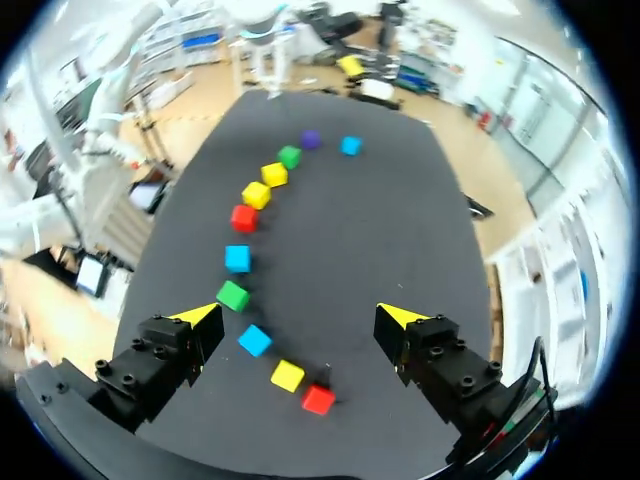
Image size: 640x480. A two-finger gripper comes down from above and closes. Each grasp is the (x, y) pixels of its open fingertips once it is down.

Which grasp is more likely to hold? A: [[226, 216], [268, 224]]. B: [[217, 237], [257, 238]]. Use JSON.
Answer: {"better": "A", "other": "slips"}

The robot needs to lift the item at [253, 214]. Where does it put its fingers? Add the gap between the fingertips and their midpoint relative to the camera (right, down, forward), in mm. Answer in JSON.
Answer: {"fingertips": [[230, 220], [262, 224]], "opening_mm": 54, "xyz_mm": [-97, -17, 331]}

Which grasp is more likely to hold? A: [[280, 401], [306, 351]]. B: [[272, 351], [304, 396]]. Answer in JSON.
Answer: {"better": "A", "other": "blocked"}

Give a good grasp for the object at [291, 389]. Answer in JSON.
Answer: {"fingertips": [[269, 364], [306, 382]]}

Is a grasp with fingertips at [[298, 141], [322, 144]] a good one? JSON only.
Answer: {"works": true}

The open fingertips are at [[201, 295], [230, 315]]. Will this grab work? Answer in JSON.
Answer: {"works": false, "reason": "finger_hits_object"}

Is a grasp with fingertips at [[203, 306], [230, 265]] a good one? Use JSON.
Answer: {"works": false, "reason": "misses"}

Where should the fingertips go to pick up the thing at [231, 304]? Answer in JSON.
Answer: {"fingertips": [[225, 312], [244, 284]]}

